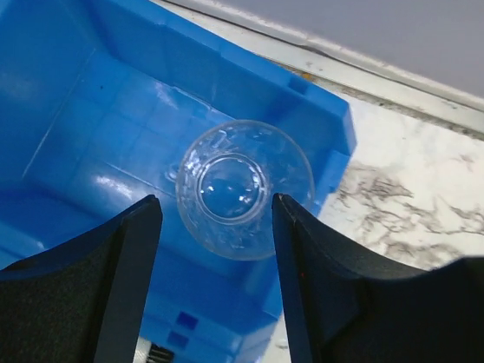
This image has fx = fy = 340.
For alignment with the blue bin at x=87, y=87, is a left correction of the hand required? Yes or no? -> Yes.
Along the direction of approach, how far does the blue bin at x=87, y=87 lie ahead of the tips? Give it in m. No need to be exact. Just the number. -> 0.15
